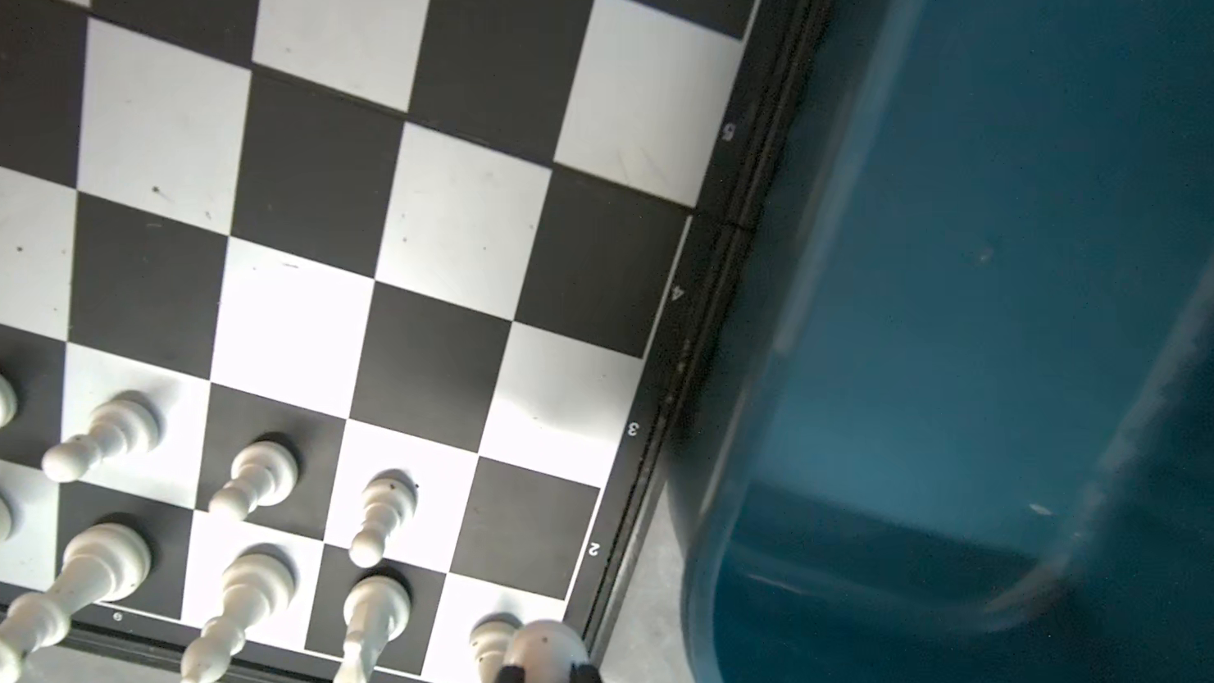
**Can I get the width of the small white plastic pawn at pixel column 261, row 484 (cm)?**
Close to 1.4cm.

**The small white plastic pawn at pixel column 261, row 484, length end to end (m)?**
Approximately 0.021m.

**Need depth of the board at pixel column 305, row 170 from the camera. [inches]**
Looks like 5.2in.

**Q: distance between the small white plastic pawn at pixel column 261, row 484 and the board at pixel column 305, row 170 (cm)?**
Estimated: 7.3cm.

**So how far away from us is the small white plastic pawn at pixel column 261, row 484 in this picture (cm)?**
About 13.9cm.

